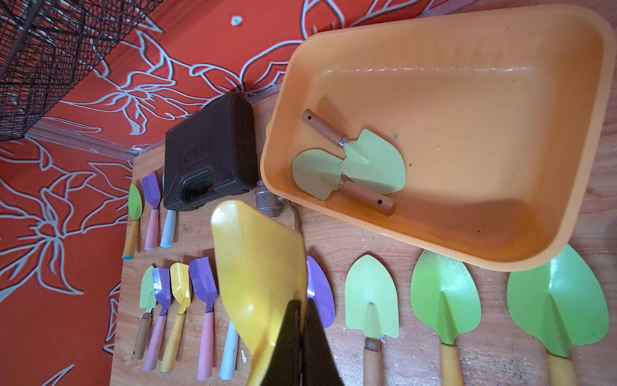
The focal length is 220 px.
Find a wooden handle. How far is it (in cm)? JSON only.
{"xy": [378, 201], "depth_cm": 29.4}
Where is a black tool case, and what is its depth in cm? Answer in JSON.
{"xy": [210, 151], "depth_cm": 43.3}
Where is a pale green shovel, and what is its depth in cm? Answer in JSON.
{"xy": [444, 291], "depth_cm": 26.7}
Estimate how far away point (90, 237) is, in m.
0.632
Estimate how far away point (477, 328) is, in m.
0.249
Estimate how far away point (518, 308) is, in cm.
23.2
